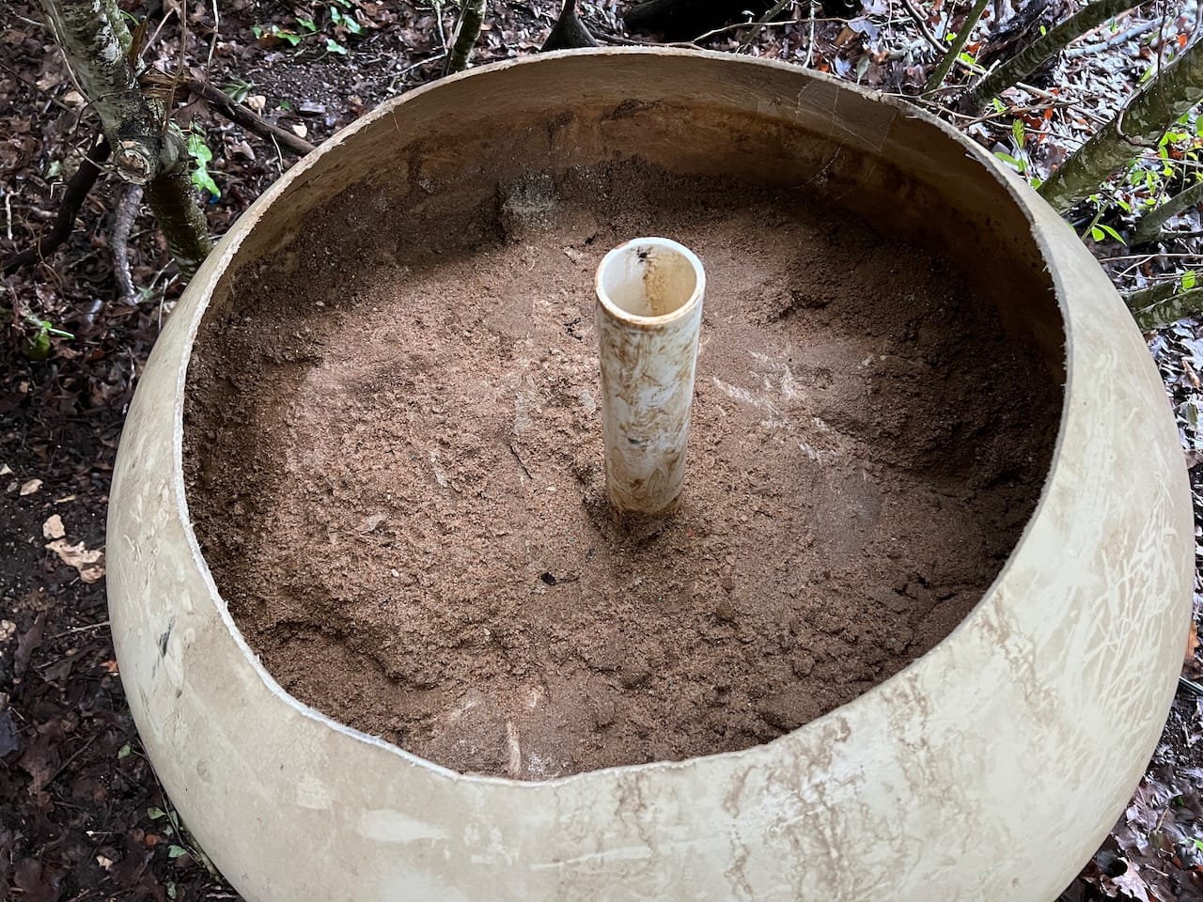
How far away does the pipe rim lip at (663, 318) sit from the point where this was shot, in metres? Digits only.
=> 0.667
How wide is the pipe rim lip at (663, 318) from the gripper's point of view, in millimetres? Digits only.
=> 57
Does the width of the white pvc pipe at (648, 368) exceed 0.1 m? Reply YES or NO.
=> NO
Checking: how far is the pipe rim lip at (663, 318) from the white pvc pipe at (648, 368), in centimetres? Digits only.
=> 3.6
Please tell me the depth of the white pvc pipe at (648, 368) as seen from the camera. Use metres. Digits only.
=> 0.693
